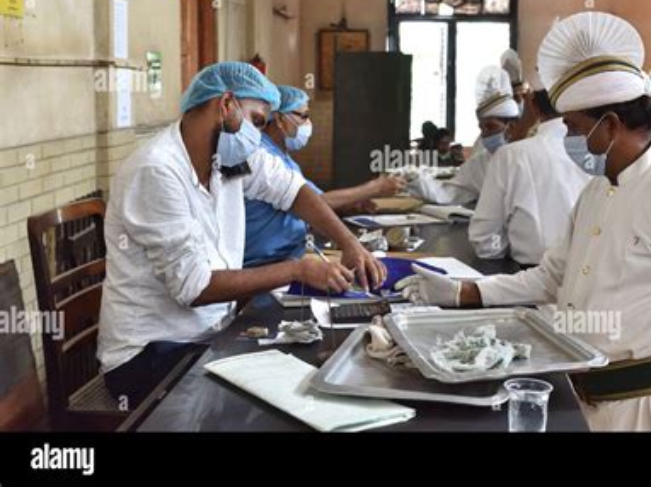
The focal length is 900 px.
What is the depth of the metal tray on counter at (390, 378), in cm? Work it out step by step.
Endpoints: (313, 377), (506, 393)
True span ≈ 33.7 cm
Apparent span = √((506 − 313)² + (393 − 377)²) = 194 px
Depth = focal length × true span / apparent span = 900 × 33.7 / 194 = 156.3 cm
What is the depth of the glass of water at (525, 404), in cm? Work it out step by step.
Endpoints: (528, 377), (528, 431)
True span ≈ 8.9 cm
Apparent span = 431 − 377 = 54 px
Depth = focal length × true span / apparent span = 900 × 8.9 / 54 = 148.3 cm
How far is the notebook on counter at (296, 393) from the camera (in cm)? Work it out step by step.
Endpoints: (204, 366), (414, 415)
True span ≈ 37.0 cm
Apparent span = √((414 − 204)² + (415 − 366)²) = 216 px
Depth = focal length × true span / apparent span = 900 × 37.0 / 216 = 154.2 cm
